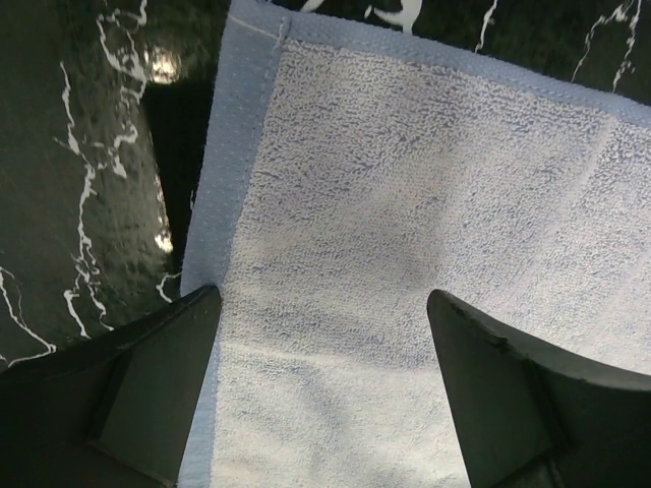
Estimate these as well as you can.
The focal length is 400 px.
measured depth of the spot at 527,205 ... 5.7 inches
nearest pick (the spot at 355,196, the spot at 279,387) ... the spot at 355,196
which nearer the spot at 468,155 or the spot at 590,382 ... the spot at 590,382
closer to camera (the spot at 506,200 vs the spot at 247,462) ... the spot at 506,200
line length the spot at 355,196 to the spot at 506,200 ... 2.2 inches
